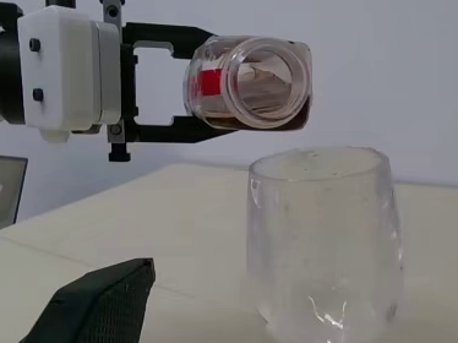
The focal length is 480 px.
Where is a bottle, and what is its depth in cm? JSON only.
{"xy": [246, 81], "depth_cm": 22.2}
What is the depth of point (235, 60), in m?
0.218
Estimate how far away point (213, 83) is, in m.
0.226
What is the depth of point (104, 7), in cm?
24.7
